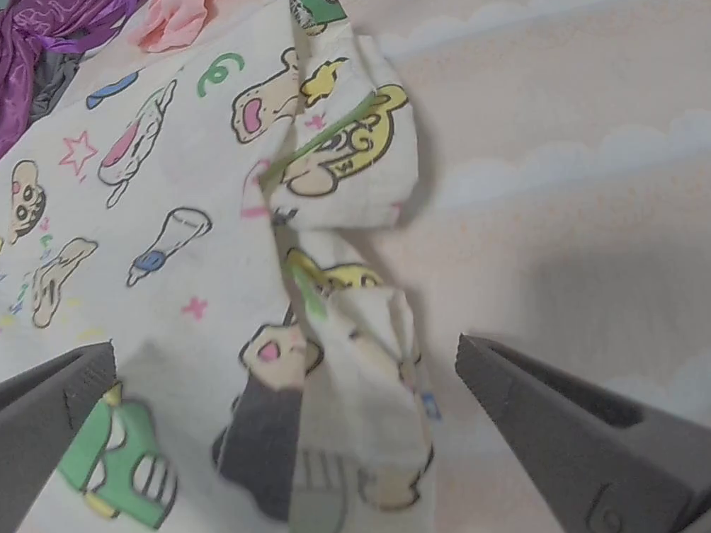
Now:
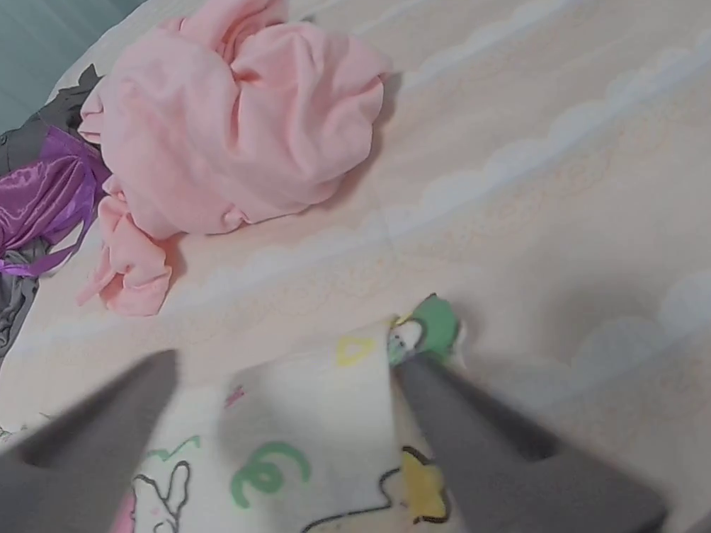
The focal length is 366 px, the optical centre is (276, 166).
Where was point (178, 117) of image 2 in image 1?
out of view
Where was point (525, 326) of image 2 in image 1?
[440, 4]
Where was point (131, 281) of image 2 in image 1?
[174, 23]
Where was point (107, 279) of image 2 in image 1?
[154, 24]
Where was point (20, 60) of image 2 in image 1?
out of view
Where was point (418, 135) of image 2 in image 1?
out of view
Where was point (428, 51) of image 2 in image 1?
out of view
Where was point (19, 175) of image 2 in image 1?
out of view
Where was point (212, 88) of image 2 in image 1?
out of view
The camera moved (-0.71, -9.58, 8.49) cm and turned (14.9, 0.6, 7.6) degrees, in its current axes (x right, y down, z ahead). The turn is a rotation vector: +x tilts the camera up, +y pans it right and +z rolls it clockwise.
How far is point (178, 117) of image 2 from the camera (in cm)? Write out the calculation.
In image 1: out of view, so can't triangulate
Depth by eye ≈ 17.1 cm
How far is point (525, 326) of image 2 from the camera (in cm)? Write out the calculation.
In image 1: (440, 4)
Lens distortion: too large to triangulate
Depth by eye ≈ 9.7 cm
